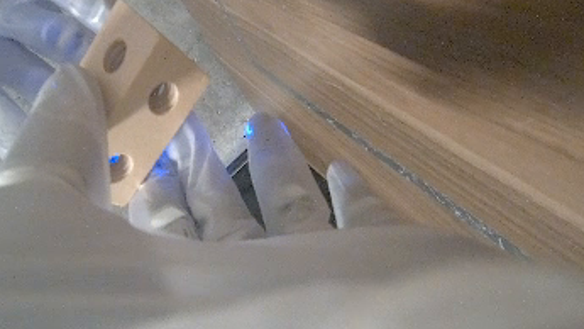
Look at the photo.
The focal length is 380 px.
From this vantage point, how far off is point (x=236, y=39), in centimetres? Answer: About 48.5 centimetres.
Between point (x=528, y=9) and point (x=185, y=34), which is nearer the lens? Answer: Point (x=528, y=9).
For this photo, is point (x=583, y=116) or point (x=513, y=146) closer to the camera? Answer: Point (x=583, y=116).
